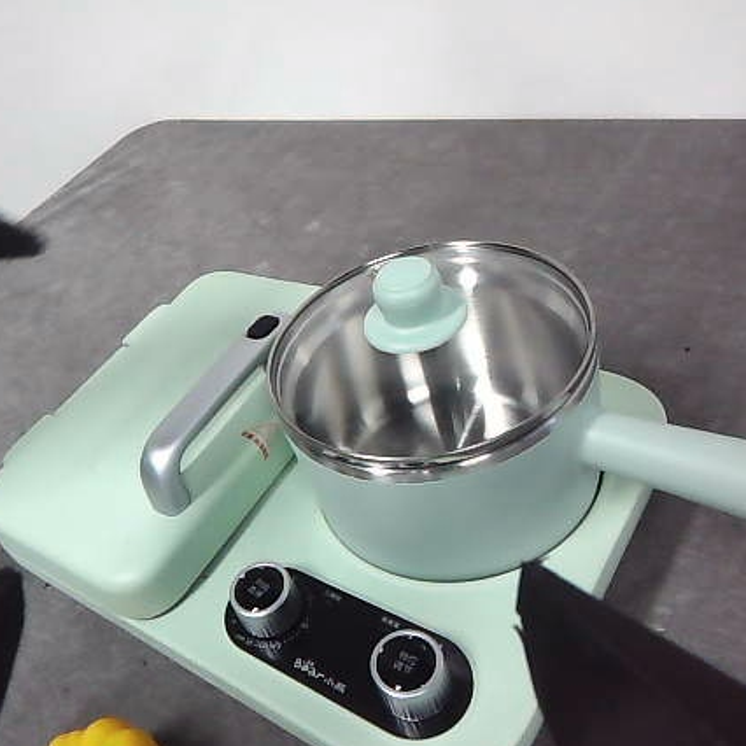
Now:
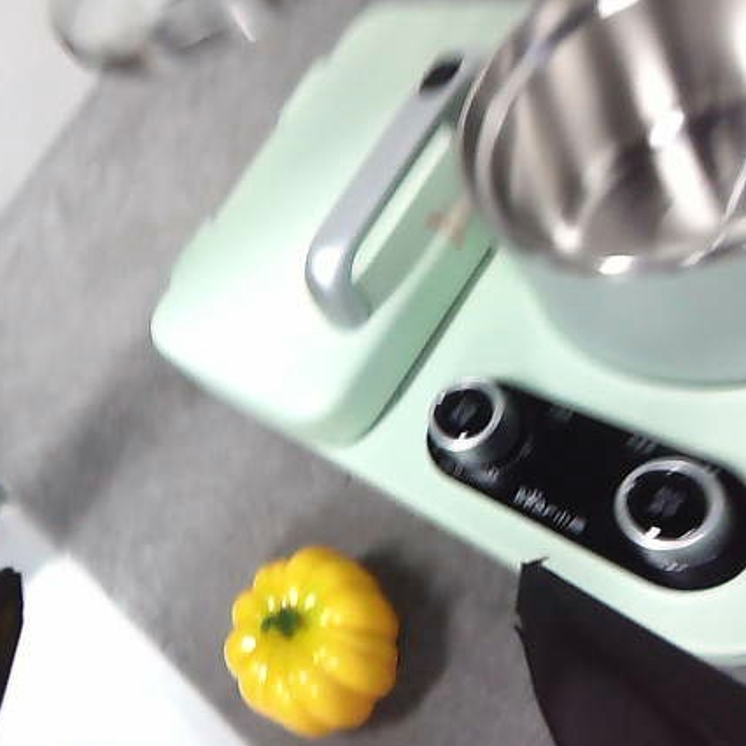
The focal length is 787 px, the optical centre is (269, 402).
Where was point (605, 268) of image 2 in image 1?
[372, 471]
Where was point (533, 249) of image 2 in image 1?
[321, 456]
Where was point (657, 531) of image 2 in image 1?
[398, 687]
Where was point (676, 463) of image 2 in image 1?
[414, 632]
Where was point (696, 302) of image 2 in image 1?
[430, 506]
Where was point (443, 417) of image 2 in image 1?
[243, 591]
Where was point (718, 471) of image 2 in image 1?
[442, 643]
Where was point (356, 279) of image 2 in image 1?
[182, 470]
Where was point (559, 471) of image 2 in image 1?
[330, 642]
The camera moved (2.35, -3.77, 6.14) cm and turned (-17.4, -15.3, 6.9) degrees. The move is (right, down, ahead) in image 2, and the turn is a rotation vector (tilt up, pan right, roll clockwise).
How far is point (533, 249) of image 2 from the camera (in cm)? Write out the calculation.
Match in image 1: (321, 456)
Lens distortion: small
Without the rotation = (321, 456) rotated by (17.4, 15.3, -6.9) degrees = (539, 188)
Shift in y = 188 − 249 = -61 px
Pixels from centre = 188 − 402 = -214 px
Depth = (focal length × move down − pixels from centre × move ahead) / shift = (787 × (-3.77) − (-214) × 6.14) / (-61) = (-2966.99 − (-1313.96)) / (-61) = -1653.03 / (-61) = 27.1 cm
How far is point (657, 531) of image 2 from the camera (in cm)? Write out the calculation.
Match in image 1: (398, 687)
Lens distortion: small
Without the rotation = (398, 687) rotated by (17.4, 15.3, -6.9) degrees = (636, 418)
Shift in y = 418 − 531 = -113 px
Pixels from centre = 418 − 402 = 16 px
Depth = (focal length × move down − pixels from centre × move ahead) / shift = (787 × (-3.77) − 16 × 6.14) / (-113) = (-2966.99 − 98.24) / (-113) = -3065.23 / (-113) = 27.1 cm
